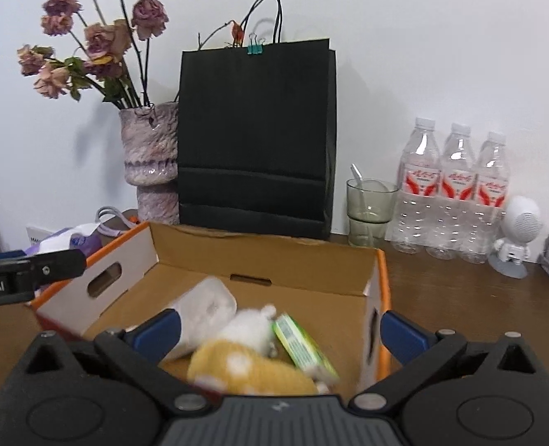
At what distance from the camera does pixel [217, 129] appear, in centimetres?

I'd say 46.5 cm.

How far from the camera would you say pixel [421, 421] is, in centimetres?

Approximately 4.4 cm.

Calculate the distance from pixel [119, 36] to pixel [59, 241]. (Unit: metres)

0.322 m or so.

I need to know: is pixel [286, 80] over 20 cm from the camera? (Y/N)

Y.

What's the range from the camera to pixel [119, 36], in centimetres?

37.0 cm or so.

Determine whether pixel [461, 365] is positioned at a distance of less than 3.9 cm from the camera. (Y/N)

N.

